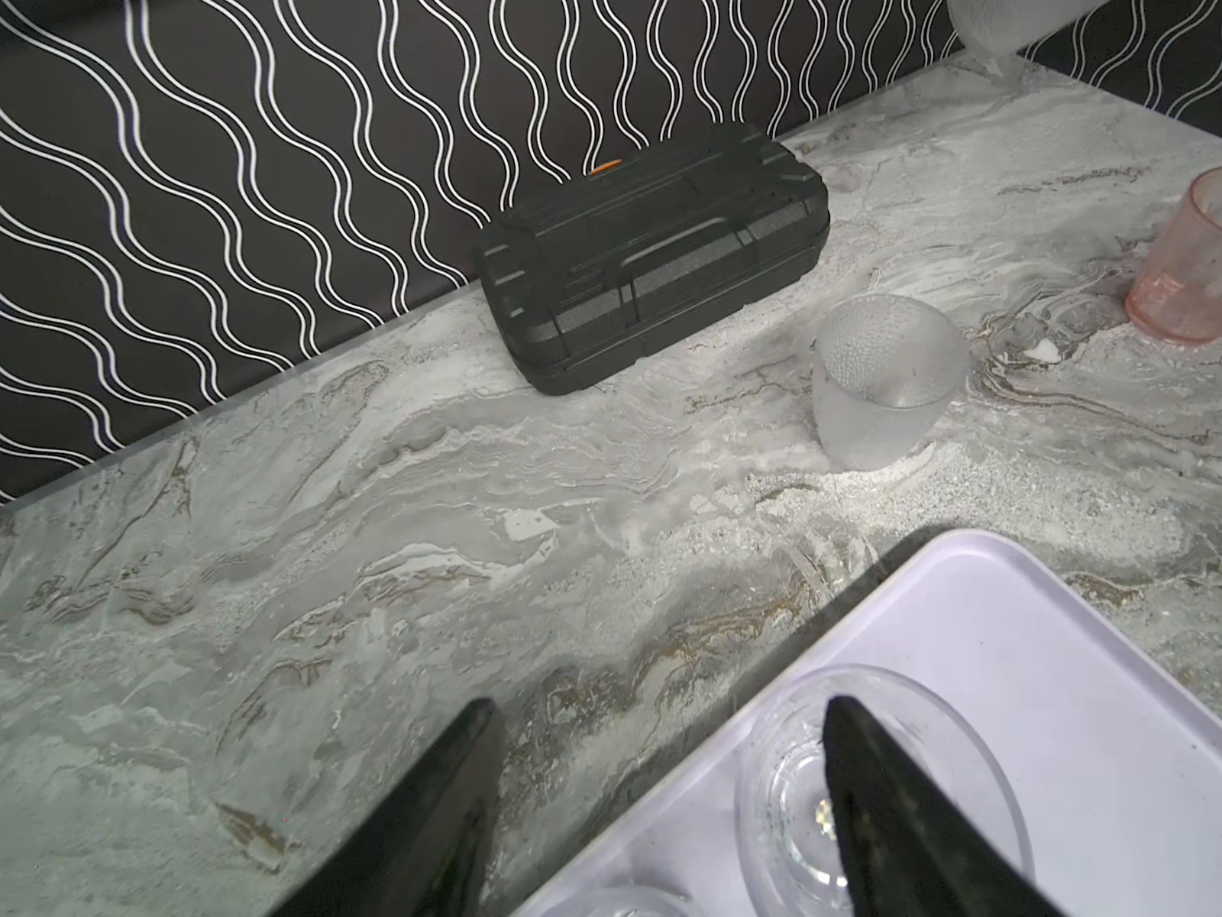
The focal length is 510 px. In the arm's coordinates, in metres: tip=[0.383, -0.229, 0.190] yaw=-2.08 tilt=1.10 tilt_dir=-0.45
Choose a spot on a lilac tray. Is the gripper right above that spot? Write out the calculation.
Lilac tray: at (1094, 715)
Going straight down, the gripper lands at: (706, 786)
Gap right in the picture ≈ 0.177 m
Gap up in the picture ≈ 0.024 m
Picture right, in the arm's axes = (cos(yaw), sin(yaw)) = (cos(-2.08), sin(-2.08)) = (-0.487, -0.873)
Picture up, in the arm's axes = (-sin(yaw), cos(yaw)) = (0.873, -0.487)
Move = gap right × picture right + gap up × picture up = 0.177 × (-0.487, -0.873) + 0.024 × (0.873, -0.487) = (-0.065, -0.166) m
New position = tip + move = (0.383, -0.229) + (-0.065, -0.166) = (0.318, -0.395) m
Length of the move = √((-0.065)² + (-0.166)²) = 0.178 m
Lined up (within 0.02 m)? 0.178 ≥ 0.02, so no
